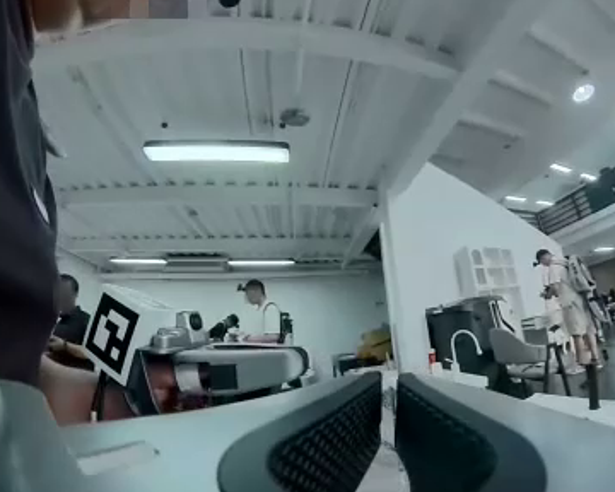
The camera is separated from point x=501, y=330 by 138 centimeters.
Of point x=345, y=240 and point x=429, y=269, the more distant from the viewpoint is point x=345, y=240.
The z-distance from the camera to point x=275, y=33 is 124 centimeters.
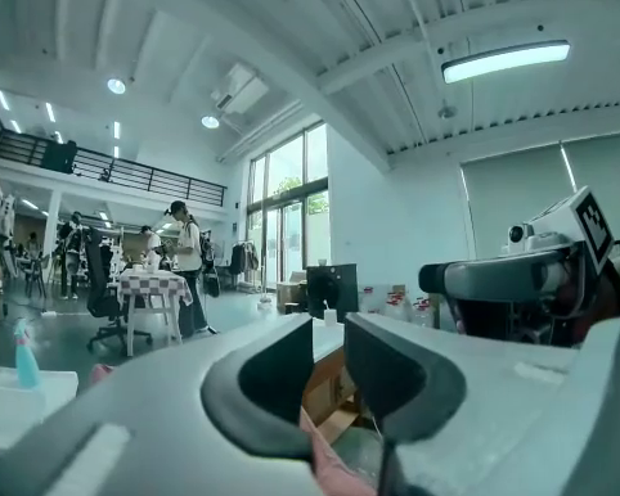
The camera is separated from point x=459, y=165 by 226 centimeters.
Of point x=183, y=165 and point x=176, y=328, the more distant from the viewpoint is point x=183, y=165.
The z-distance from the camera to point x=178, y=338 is 171 centimeters.
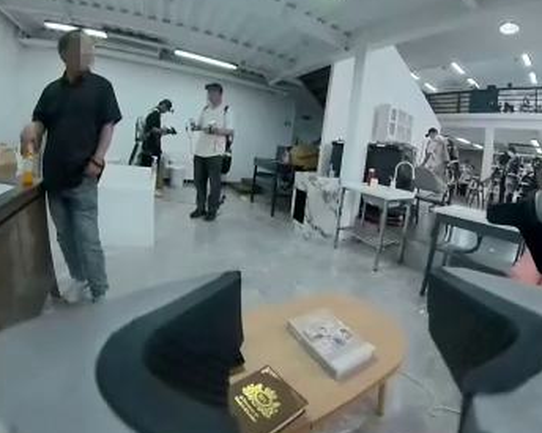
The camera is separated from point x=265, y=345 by 81 centimeters.
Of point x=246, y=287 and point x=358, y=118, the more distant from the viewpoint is point x=358, y=118.
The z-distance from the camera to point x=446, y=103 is 588 centimeters.
